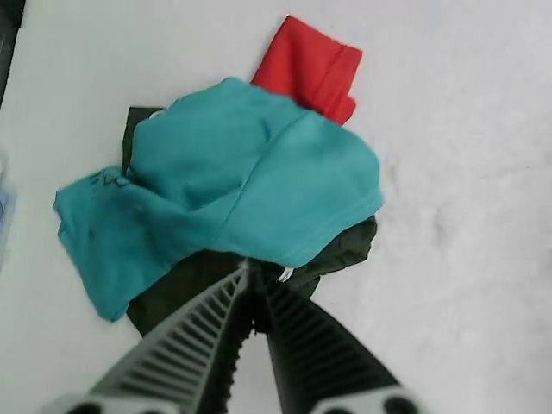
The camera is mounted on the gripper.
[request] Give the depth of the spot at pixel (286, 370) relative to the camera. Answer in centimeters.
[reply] The camera sees the spot at pixel (286, 370) at a depth of 9.1 cm.
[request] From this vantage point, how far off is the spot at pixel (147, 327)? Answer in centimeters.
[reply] The spot at pixel (147, 327) is at a depth of 31.6 cm.
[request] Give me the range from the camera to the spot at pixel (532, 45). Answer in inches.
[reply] The distance between the lens and the spot at pixel (532, 45) is 11.2 in.
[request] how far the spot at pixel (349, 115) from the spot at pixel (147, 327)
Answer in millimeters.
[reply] distance from the spot at pixel (349, 115) to the spot at pixel (147, 327) is roughly 235 mm
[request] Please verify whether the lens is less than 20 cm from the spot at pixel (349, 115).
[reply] No
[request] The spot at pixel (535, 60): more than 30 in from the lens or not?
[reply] No
